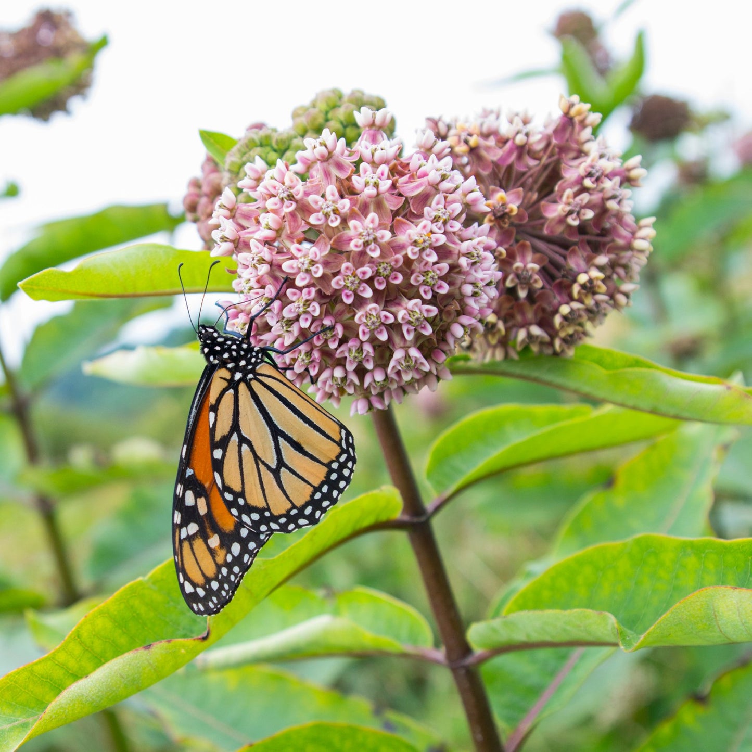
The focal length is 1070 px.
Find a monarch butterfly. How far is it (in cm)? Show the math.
Position in the image: (247, 466)
Endpoints: (211, 613), (283, 283)
Size in pixels = √((283 - 211)² + (613 - 283)²) = 338 px
Actual size ≈ 7.0 cm
Depth = focal length × actual size / size in pixels = 1070 × 7.0 / 338 = 22.2 cm
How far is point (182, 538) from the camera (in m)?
0.215
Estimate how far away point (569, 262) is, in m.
0.200
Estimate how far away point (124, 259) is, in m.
0.190
